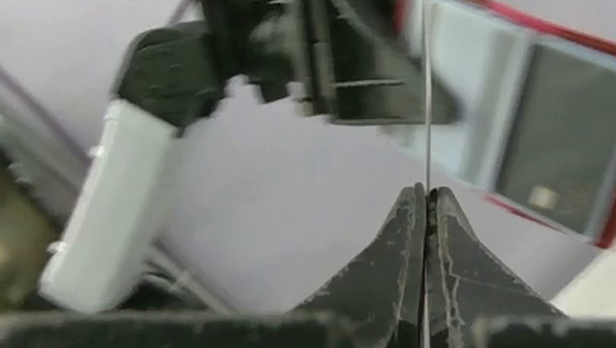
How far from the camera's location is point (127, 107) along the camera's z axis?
492mm

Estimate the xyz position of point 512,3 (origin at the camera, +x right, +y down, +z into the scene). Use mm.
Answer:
(239, -200, 724)

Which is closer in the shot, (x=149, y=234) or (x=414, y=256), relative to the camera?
(x=414, y=256)

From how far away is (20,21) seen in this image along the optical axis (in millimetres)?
878

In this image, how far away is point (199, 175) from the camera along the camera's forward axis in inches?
34.59

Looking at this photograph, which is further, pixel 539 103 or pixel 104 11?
pixel 104 11

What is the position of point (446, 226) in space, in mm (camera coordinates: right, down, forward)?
(25, 9, 115)

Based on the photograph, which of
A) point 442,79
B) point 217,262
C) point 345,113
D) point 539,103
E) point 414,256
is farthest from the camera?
point 217,262

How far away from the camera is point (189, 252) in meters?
0.917

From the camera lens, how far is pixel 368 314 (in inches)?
3.12

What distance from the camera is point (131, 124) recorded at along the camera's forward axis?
0.497 m

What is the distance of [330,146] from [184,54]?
379mm

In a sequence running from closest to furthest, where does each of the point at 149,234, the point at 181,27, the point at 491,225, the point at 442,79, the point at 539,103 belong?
1. the point at 539,103
2. the point at 442,79
3. the point at 181,27
4. the point at 149,234
5. the point at 491,225

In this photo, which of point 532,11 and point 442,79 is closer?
point 442,79

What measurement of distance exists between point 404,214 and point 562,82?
0.656ft

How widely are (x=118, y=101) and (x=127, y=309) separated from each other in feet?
0.625

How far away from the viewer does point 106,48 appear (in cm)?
86.2

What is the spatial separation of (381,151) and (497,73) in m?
0.506

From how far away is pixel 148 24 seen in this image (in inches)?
33.02

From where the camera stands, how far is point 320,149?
0.830 meters

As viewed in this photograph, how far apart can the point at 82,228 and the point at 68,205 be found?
1.289ft

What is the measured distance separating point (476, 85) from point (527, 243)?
0.542 meters

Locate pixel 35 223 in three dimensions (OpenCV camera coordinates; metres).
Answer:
(-0.289, 0.051, 0.780)
